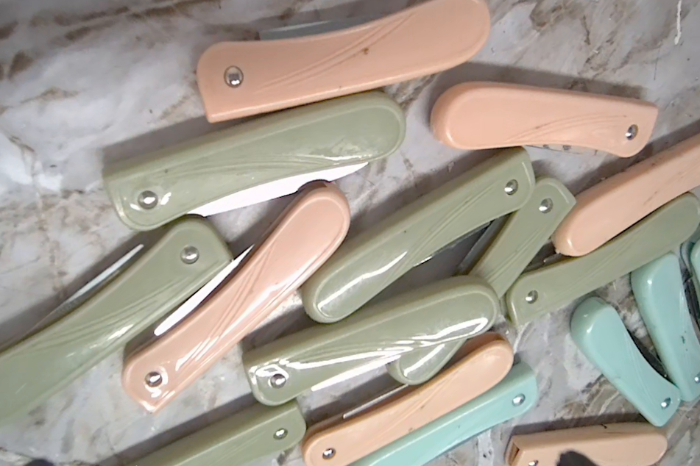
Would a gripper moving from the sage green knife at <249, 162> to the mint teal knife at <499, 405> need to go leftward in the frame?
no
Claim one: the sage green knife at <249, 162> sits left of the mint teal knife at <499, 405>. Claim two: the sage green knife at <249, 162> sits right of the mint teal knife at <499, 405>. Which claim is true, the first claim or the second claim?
the first claim
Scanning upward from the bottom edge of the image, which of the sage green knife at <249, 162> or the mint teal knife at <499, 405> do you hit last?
the sage green knife
